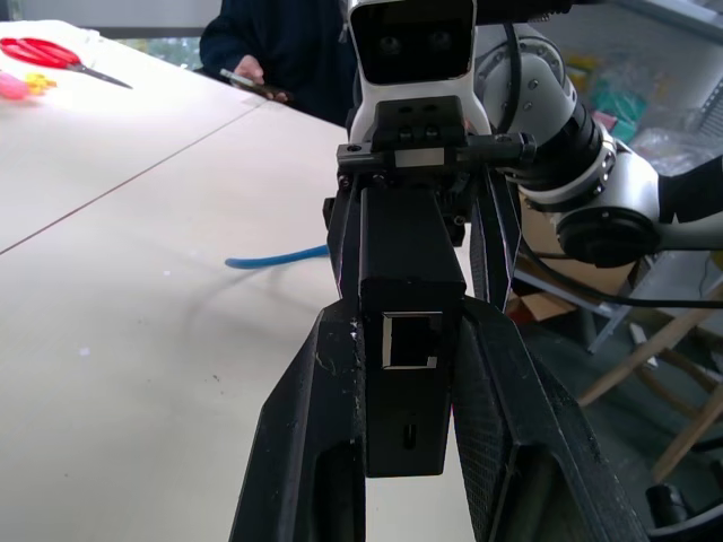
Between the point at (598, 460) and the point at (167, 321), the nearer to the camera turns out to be the point at (598, 460).
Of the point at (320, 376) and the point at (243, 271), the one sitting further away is the point at (243, 271).
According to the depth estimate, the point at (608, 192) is 11 in from the camera.
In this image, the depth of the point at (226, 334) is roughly 12 in.
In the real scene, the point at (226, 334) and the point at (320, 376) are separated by 10 in, point to point.
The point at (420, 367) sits 4 in from the camera.
